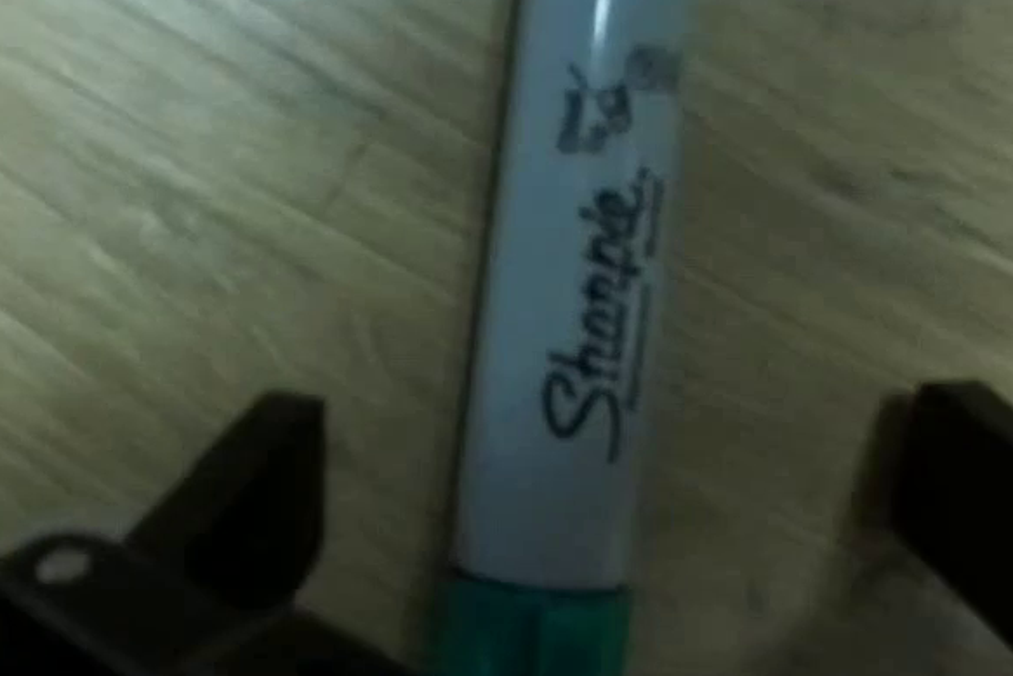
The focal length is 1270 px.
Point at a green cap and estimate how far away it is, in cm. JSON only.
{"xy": [536, 629], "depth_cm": 14.8}
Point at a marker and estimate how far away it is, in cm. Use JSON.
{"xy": [579, 256], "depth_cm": 14.6}
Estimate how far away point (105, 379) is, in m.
0.154
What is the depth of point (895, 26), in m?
0.160
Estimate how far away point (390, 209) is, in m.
0.156
